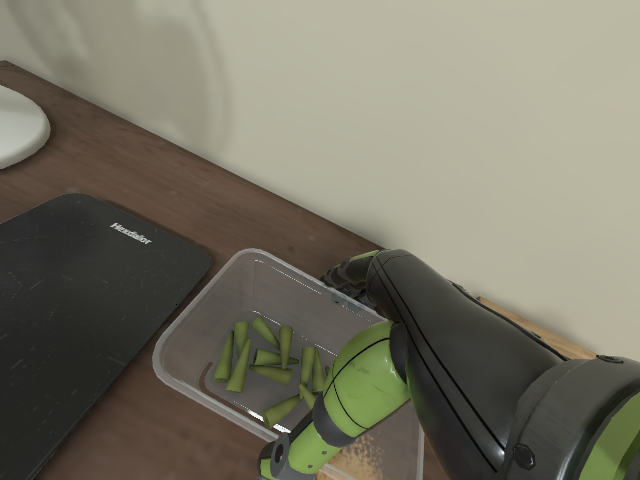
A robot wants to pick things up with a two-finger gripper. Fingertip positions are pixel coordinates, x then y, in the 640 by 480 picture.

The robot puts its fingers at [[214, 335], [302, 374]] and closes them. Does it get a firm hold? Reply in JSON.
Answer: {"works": false, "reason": "blocked"}

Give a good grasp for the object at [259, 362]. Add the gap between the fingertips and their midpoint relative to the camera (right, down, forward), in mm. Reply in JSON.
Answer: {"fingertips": [[241, 410], [262, 311]], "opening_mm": 86, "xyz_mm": [-61, 106, 229]}

